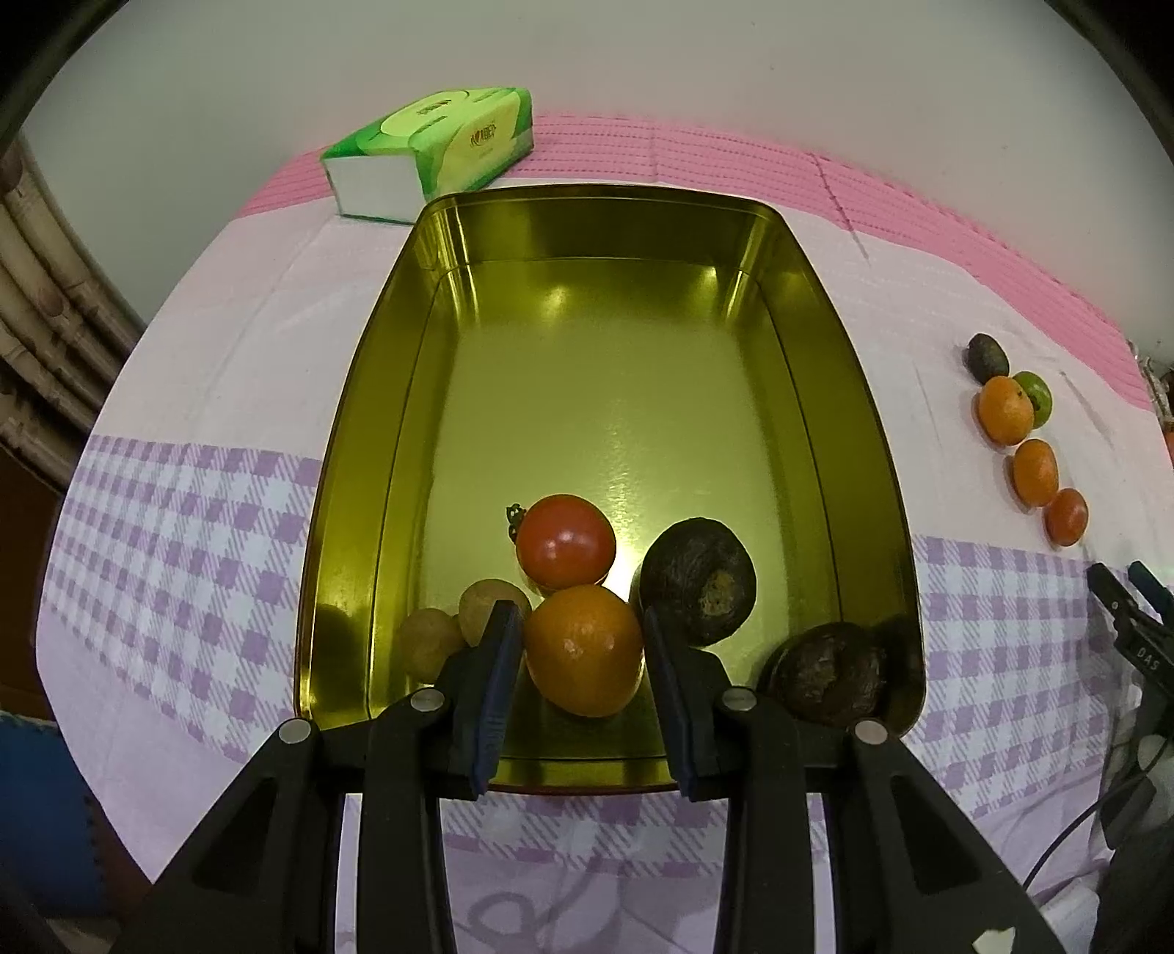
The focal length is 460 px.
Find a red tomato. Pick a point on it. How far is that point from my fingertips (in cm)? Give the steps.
Where the fingertips would meet: at (583, 617), depth ~ 13.1 cm
Red tomato: at (564, 541), depth ~ 13.6 cm
Forward = object depth - fingertip depth = 13.6 - 13.1 = 0.5 cm
Right of the fingertips ~ -0.6 cm
Down from the fingertips ~ -2.2 cm
Distance = sqrt(forward**2 + right**2 + down**2) = sqrt(0.5**2 + (-0.6)**2 + (-2.2)**2) = 2.3 cm
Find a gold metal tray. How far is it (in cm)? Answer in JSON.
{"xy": [646, 352], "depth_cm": 19.6}
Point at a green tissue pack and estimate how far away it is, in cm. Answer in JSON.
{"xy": [450, 140], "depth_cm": 20.7}
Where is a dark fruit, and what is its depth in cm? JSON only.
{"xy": [698, 568], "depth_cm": 12.9}
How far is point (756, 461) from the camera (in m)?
0.18
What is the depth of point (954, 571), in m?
0.16
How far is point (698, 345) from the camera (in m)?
0.20
